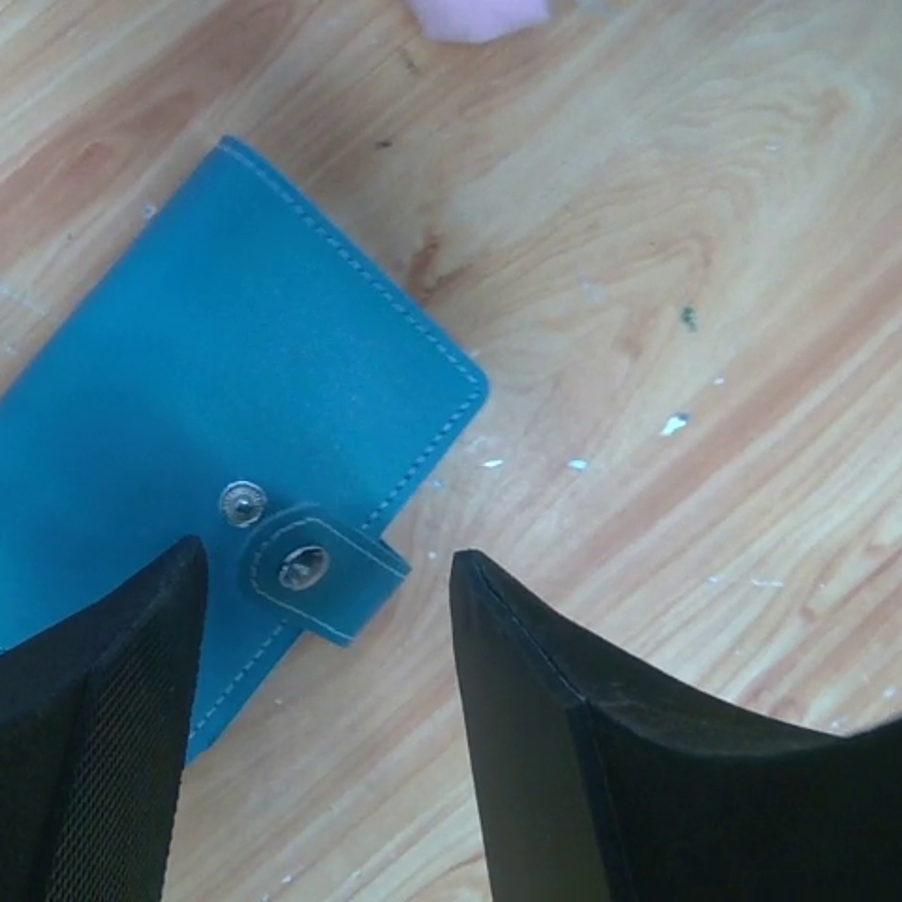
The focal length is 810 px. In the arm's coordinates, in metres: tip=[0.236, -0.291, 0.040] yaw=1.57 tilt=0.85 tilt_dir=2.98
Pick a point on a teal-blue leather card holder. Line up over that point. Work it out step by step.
Teal-blue leather card holder: at (243, 403)
Going straight down, the gripper lands at: (328, 560)
Offset right in the picture ≈ -0.015 m
Offset up in the picture ≈ 0.029 m
Picture right, in the arm's axes = (cos(yaw), sin(yaw)) = (cos(1.57), sin(1.57)) = (0.001, 1.000)
Picture up, in the arm's axes = (-sin(yaw), cos(yaw)) = (-1.000, 0.001)
Move = offset right × picture right + offset up × picture up = -0.015 × (0.001, 1.000) + 0.029 × (-1.000, 0.001) = (-0.029, -0.015) m
Target = tip + move = (0.236, -0.291) + (-0.029, -0.015) = (0.207, -0.306) m
Length of the move = √((-0.029)² + (-0.015)²) = 0.033 m
Lined up to begin with (within 0.02 m)? 0.033 ≥ 0.02, so no
